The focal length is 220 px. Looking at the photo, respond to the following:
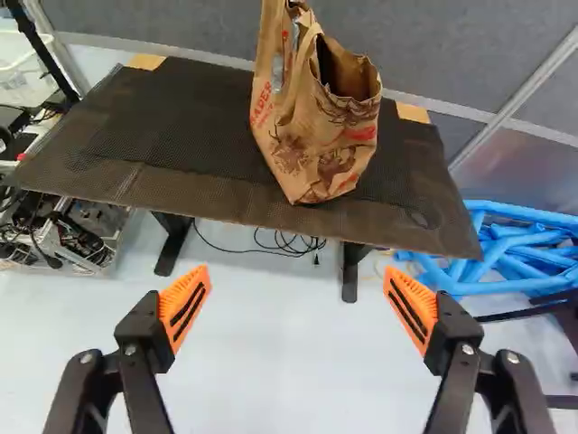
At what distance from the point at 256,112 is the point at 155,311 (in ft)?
1.744

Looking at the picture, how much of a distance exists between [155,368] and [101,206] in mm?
1019

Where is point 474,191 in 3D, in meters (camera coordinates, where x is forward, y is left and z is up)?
(1.192, -0.997, 0.198)

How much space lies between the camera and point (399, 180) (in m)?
0.598

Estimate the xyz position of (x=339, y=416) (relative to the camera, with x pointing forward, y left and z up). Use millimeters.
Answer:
(848, -167, -759)

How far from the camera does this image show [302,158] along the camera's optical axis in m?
0.478

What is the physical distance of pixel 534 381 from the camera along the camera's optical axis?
0.087m

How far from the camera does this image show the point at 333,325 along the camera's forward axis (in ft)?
3.342

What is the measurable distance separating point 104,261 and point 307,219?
0.940 meters

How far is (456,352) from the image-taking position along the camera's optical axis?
0.336ft

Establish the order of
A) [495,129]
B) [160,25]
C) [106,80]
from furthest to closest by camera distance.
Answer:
[495,129], [160,25], [106,80]

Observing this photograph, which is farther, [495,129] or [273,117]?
[495,129]

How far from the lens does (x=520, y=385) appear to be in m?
0.086

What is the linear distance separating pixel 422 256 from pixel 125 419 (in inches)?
56.60

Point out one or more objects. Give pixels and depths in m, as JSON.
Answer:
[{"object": "paper bag", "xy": [320, 136], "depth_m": 0.383}, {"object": "table", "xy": [172, 117], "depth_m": 0.601}, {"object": "floor", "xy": [270, 316], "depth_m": 0.995}]

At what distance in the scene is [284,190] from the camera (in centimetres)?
50.0

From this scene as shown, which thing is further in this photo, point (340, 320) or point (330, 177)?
point (340, 320)

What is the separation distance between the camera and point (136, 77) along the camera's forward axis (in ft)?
2.237
